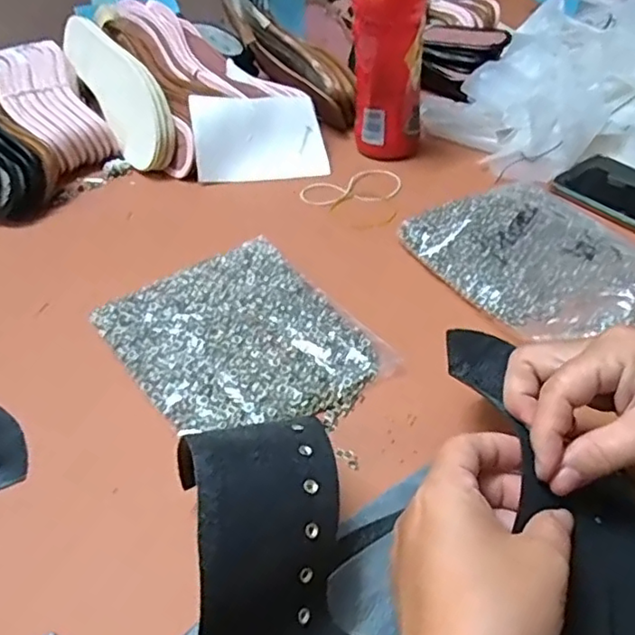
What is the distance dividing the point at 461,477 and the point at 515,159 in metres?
0.424

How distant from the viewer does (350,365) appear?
395 millimetres

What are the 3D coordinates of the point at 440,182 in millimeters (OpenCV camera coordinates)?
(118, -129, 576)

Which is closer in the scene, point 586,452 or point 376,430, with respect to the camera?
point 586,452

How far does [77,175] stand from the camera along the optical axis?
61.6 cm

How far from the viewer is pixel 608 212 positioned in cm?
50.7

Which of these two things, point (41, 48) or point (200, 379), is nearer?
point (200, 379)

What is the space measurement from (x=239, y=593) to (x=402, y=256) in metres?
0.324

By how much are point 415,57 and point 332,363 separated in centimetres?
31.0

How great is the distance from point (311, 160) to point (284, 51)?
0.467 feet

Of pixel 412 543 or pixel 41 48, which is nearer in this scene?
pixel 412 543

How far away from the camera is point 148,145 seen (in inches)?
23.48

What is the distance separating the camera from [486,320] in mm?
426

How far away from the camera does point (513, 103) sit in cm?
60.5

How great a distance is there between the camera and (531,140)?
581mm

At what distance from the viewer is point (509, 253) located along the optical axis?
1.516 ft

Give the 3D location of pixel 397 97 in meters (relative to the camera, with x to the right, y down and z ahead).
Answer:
(0.075, -0.204, 0.563)

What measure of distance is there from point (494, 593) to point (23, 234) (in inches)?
20.27

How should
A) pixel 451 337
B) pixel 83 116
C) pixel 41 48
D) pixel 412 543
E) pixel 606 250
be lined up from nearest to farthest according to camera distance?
pixel 412 543, pixel 451 337, pixel 606 250, pixel 83 116, pixel 41 48

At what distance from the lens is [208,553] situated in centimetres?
21.9

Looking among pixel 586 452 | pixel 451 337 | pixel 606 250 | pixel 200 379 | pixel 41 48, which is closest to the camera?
pixel 586 452

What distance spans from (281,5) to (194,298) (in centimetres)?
43.1

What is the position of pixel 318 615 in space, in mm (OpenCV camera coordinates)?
(1, 123, 249)
